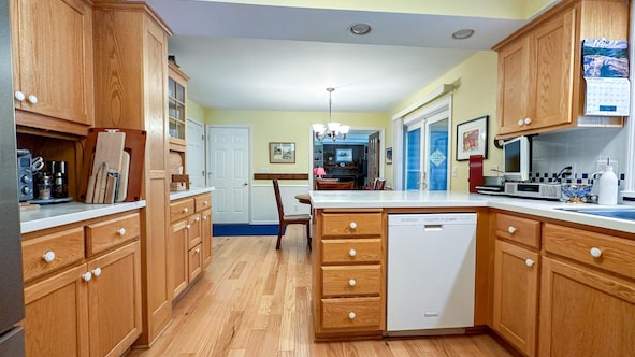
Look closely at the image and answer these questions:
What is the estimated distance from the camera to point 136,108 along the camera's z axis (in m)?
1.73

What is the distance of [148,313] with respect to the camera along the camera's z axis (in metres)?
1.76

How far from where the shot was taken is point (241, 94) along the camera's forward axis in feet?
14.6

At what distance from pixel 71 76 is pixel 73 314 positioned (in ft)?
3.92

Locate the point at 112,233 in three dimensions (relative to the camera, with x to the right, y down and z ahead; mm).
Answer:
(-1011, 274, 1465)

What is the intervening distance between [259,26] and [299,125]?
3.77 meters

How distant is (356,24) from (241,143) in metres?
4.18

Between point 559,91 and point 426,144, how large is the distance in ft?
7.76

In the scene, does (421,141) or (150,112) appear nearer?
(150,112)

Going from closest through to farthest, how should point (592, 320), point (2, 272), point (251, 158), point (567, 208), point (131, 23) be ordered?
point (2, 272) < point (592, 320) < point (567, 208) < point (131, 23) < point (251, 158)

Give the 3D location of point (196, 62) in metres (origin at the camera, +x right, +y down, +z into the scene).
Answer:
(-1.30, -1.24, 3.19)

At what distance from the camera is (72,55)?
1.59m

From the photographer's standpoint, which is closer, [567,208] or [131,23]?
[567,208]

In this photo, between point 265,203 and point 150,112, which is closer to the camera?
point 150,112

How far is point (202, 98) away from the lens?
4.81 m

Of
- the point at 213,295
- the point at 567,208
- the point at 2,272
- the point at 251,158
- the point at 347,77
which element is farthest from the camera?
the point at 251,158

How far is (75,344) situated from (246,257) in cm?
239

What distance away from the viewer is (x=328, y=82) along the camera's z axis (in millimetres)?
3766

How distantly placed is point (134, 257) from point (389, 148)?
15.4 ft

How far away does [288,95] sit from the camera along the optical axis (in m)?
4.47

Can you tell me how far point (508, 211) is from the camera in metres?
1.65

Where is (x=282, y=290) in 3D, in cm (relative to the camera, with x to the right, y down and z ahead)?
(-31, 101, 262)

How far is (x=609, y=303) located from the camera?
3.59 ft
